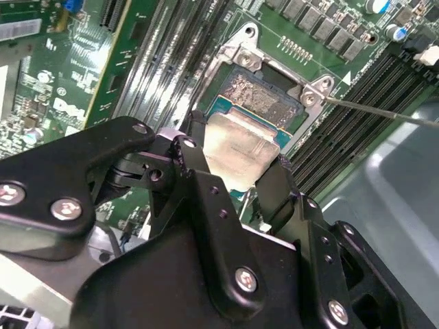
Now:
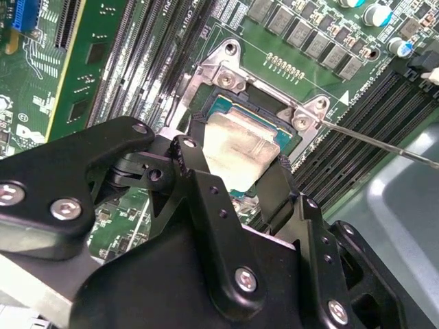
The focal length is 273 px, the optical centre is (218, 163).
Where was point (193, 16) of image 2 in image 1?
[218, 2]
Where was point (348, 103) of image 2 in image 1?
[349, 83]
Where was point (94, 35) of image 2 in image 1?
[138, 14]
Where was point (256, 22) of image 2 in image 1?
[272, 9]
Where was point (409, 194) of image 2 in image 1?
[402, 164]
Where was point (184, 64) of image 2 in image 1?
[209, 44]
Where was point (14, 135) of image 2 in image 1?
[51, 108]
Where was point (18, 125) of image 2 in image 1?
[56, 99]
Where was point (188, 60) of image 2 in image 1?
[212, 41]
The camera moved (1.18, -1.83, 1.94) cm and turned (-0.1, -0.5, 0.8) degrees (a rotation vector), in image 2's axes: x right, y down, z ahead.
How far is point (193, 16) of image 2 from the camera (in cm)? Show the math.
Match in image 1: (218, 2)
Lens distortion: small
Without the rotation = (218, 2) rotated by (0.1, 0.5, -0.8) degrees = (218, 1)
Disparity in x = 218 − 193 = 25 px
Pixels from centre = 218 − 218 = 0 px
Depth = (focal length × move right − pixels from centre × move ahead) / disparity = (273 × 1.18 − 0 × 1.94) / 25 = (322.14 − 0) / 25 = 322.14 / 25 = 12.9 cm
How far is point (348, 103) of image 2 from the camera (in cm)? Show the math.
Match in image 1: (349, 83)
Lens distortion: small
Without the rotation = (349, 83) rotated by (0.1, 0.5, -0.8) degrees = (351, 80)
Disparity in y = 80 − 103 = -23 px
Pixels from centre = 80 − 163 = -83 px
Depth = (focal length × move down − pixels from centre × move ahead) / disparity = (273 × (-1.83) − (-83) × 1.94) / (-23) = (-499.59 − (-161.02)) / (-23) = -338.57 / (-23) = 14.7 cm
